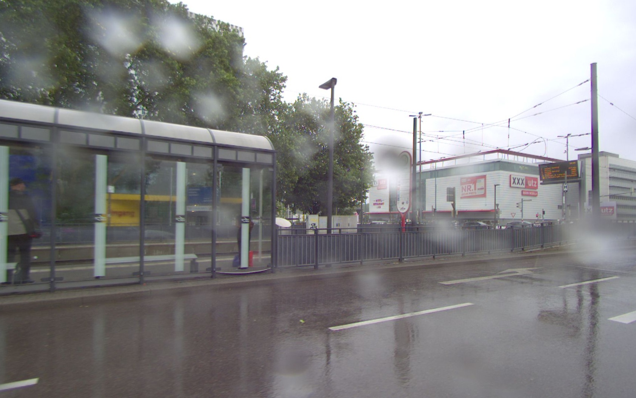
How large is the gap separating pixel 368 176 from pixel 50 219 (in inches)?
1714

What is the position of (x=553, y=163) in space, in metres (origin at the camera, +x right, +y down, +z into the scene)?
(11.14, -1.61, 17.92)

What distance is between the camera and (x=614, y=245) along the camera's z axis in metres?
17.4

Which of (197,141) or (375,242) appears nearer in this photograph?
(197,141)

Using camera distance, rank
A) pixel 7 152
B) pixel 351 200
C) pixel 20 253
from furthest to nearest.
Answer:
pixel 351 200 > pixel 7 152 > pixel 20 253

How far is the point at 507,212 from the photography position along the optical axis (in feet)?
212

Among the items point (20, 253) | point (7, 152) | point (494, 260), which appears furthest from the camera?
point (494, 260)

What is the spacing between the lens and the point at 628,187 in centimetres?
5690

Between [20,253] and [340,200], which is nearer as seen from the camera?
[20,253]

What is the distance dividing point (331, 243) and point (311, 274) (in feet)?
4.24

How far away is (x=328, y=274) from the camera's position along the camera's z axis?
843 centimetres

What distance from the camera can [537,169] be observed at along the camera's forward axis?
18.4 m

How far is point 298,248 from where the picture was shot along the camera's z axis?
8731 mm

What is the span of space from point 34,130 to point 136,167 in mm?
1623

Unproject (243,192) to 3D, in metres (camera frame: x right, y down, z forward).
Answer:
(-1.63, -0.14, 8.11)

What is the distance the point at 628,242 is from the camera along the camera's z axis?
737 inches

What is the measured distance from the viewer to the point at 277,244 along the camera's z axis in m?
8.43

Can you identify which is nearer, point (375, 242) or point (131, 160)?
point (131, 160)

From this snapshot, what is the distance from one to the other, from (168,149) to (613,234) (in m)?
21.2

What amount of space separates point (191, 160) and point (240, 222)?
2.12 metres

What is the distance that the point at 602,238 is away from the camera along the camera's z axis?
17.8 m

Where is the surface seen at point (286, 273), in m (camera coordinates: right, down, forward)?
(-0.70, 1.55, 8.05)

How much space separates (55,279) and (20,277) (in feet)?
1.98
